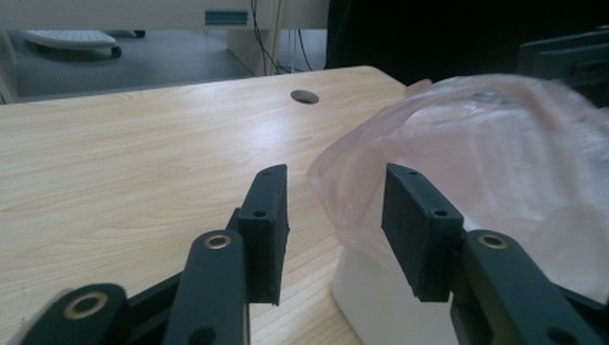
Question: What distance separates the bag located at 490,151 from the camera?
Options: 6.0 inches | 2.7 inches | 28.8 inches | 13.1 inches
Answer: 6.0 inches

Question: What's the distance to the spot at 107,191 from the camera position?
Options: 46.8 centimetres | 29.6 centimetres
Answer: 29.6 centimetres

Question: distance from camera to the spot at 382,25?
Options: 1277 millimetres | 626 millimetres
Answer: 1277 millimetres

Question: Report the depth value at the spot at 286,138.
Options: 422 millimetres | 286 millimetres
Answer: 422 millimetres

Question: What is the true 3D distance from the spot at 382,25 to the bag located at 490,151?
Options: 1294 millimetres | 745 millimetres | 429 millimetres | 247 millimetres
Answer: 1294 millimetres

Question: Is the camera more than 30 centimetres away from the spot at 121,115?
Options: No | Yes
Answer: Yes

